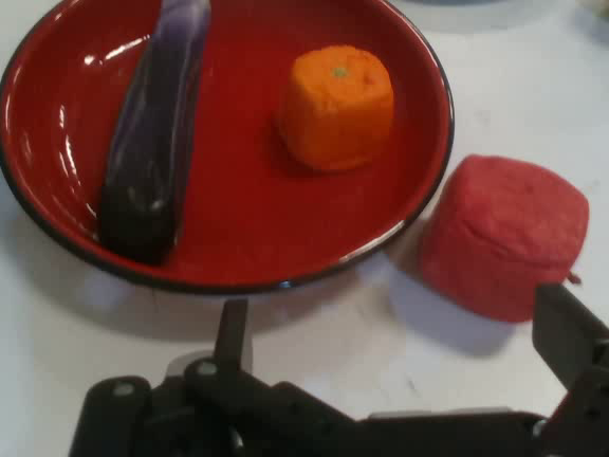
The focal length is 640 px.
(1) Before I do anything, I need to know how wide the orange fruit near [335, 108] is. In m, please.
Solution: 0.064 metres, roughly.
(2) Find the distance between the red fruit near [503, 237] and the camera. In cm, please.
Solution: Roughly 27.6 centimetres from the viewpoint.
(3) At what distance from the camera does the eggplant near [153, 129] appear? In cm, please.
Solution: Roughly 33.1 centimetres.
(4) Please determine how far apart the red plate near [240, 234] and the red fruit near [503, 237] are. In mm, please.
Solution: Straight line: 132 millimetres.
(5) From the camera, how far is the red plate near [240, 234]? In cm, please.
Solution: Depth: 34.0 centimetres.
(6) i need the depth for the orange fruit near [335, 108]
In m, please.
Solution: Approximately 0.333 metres.
